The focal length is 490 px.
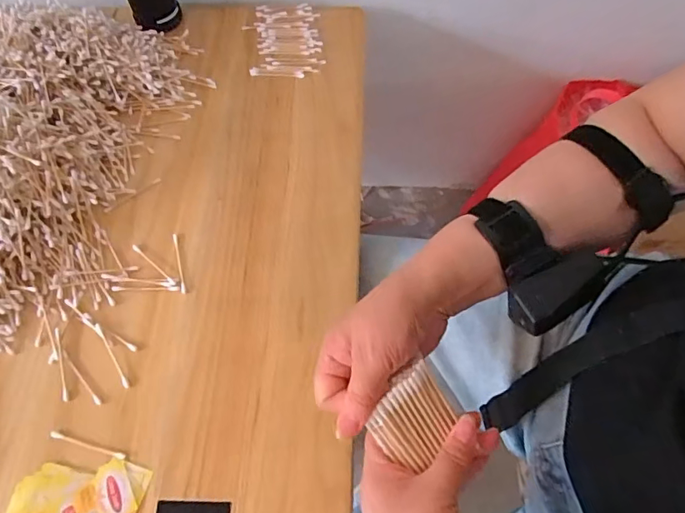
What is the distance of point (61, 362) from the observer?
1.549ft

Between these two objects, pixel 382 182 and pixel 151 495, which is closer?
pixel 151 495

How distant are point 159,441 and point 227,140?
33.4 centimetres

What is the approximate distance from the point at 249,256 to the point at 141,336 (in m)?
0.130

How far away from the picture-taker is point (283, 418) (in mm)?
452

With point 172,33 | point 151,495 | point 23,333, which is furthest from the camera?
point 172,33

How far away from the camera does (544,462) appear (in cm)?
39.0

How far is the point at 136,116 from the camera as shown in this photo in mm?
600

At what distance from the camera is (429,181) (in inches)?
43.34

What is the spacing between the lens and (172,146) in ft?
1.896

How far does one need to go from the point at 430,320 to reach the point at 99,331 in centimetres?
32.8

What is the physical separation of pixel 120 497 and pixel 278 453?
0.434ft

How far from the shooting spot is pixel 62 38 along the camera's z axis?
551 millimetres

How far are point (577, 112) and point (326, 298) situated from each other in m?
0.619

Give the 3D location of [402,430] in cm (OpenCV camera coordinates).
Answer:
(4.1, 11.5, 34.9)

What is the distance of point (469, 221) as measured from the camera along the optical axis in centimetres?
36.5

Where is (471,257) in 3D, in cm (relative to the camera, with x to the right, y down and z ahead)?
(9.3, -0.1, 35.7)

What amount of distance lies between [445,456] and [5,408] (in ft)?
1.284

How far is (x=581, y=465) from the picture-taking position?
0.352m

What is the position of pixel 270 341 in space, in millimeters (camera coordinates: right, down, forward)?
(-69, 79, 477)

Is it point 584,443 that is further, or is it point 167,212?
point 167,212

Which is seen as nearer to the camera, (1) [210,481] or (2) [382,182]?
(1) [210,481]

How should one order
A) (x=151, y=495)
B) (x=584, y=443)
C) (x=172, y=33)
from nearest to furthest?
(x=584, y=443) → (x=151, y=495) → (x=172, y=33)
